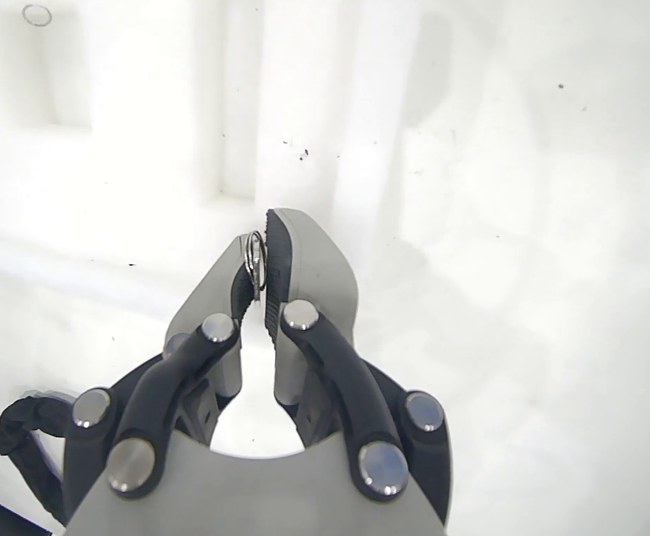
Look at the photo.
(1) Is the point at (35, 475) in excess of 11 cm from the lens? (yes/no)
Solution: yes
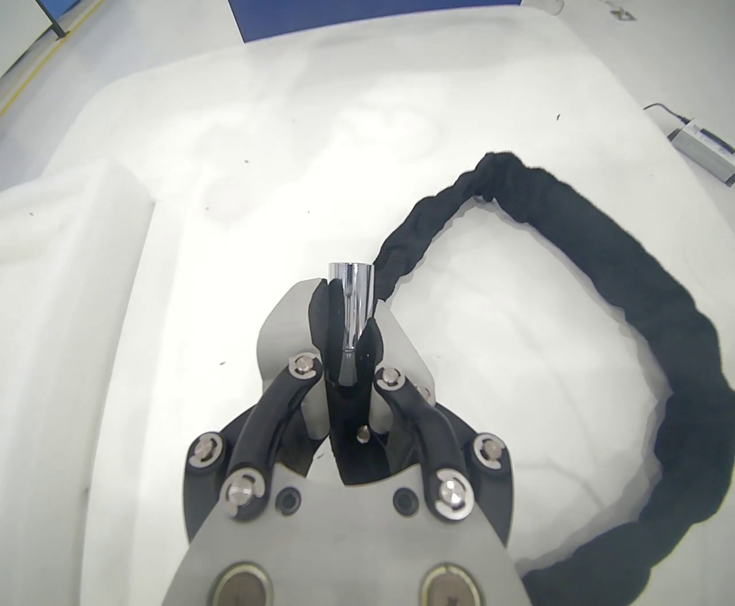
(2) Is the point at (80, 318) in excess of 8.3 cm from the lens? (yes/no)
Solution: yes
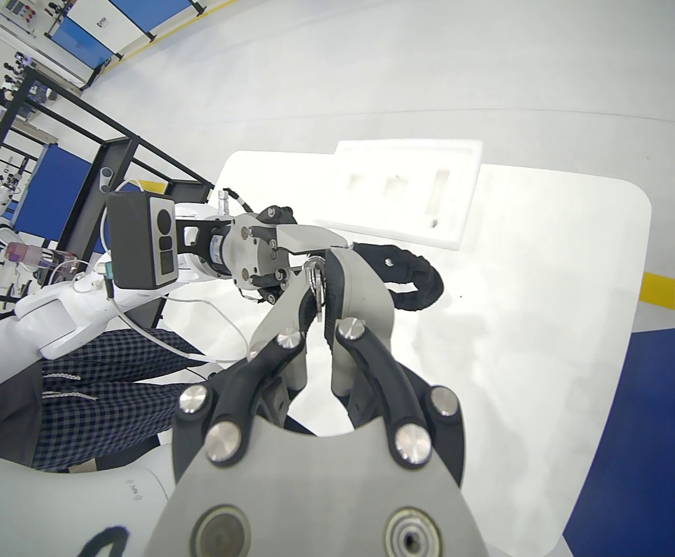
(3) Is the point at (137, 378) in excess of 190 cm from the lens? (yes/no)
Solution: no
